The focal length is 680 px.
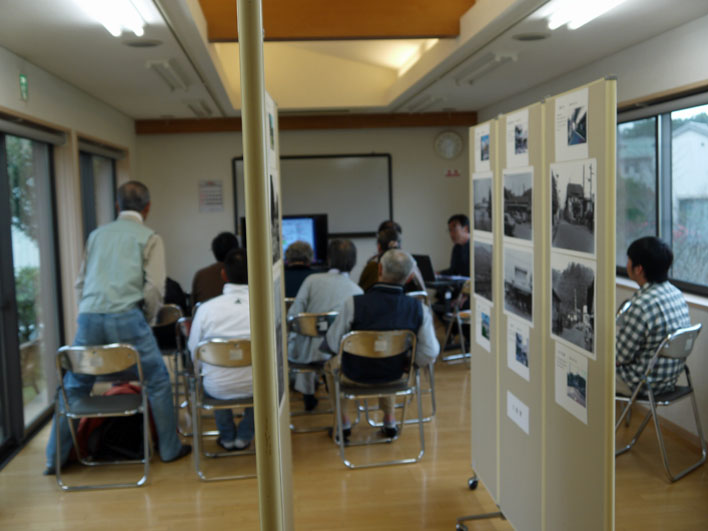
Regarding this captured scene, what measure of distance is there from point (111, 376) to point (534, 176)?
9.88ft

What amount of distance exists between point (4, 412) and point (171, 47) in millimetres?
2494

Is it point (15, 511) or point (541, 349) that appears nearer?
point (541, 349)

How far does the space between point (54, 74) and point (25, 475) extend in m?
2.90

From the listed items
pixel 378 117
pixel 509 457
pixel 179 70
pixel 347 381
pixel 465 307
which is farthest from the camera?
pixel 378 117

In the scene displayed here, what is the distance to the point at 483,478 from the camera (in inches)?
125

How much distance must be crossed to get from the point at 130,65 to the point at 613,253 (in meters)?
3.99

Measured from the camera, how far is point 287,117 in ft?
27.3

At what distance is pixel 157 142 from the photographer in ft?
27.6

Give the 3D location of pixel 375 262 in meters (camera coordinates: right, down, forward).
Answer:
(0.17, -0.02, 5.43)

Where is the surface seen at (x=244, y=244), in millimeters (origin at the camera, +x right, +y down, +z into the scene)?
(-1269, -244, 7849)

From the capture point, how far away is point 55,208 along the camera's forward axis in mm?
5275

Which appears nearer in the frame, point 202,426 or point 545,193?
point 545,193

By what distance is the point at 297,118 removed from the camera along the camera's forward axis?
8.38 m

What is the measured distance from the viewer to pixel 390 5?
4.55 meters

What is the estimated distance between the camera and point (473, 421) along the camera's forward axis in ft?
11.0

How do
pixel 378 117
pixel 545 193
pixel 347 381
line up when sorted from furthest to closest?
pixel 378 117, pixel 347 381, pixel 545 193

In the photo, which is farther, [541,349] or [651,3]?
[651,3]

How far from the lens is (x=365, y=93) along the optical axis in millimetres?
7668

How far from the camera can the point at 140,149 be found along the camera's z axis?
8.38 m

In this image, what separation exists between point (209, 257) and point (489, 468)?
6.07m

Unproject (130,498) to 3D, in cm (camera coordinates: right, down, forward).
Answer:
(-118, 123, 359)

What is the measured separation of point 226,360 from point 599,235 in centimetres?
220
